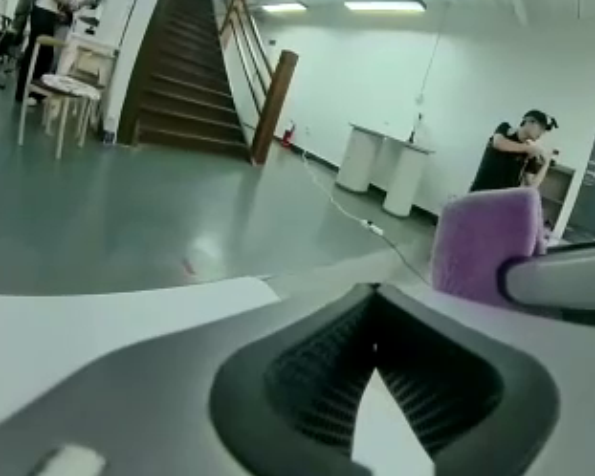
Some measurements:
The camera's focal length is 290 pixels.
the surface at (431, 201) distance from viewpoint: 3.00 meters.
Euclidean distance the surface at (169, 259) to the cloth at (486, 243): 1.37 meters.
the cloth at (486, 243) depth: 0.13 meters.
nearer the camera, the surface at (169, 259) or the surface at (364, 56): The surface at (169, 259).
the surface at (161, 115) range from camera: 2.65 meters.
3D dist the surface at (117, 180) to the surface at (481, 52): 3.52 meters.
